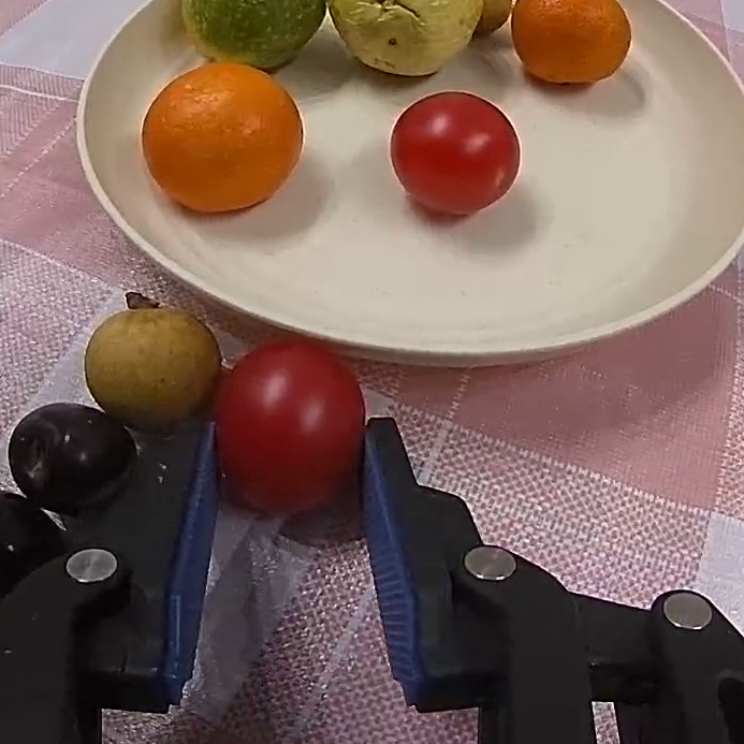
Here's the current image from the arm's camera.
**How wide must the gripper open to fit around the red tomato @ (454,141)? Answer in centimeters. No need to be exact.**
3 centimeters

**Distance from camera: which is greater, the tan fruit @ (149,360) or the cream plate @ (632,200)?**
the cream plate

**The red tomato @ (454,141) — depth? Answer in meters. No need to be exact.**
0.15 meters

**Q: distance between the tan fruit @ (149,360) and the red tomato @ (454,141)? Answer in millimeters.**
84 millimeters

